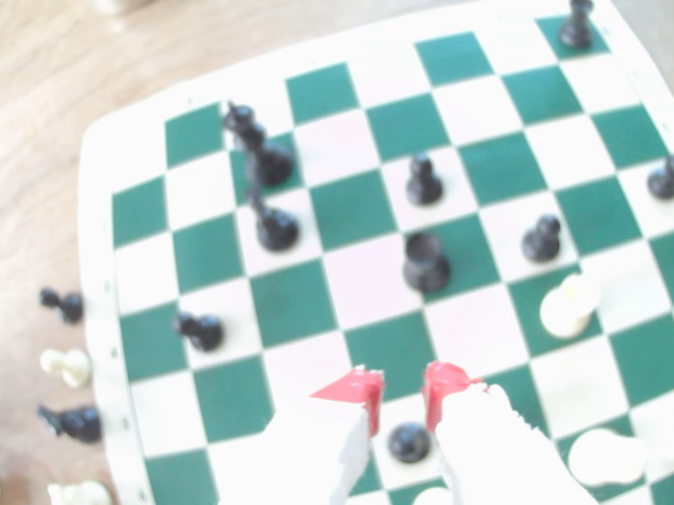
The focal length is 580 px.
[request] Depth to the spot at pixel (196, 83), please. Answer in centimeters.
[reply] 33 cm
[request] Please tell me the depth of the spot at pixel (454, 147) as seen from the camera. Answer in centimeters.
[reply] 28 cm
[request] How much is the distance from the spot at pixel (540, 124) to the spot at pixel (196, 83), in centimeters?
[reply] 20 cm
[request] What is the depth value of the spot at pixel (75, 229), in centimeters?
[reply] 31 cm
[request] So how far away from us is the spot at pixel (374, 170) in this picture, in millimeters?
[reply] 280 mm
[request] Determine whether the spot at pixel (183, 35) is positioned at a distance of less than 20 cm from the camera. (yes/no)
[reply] no
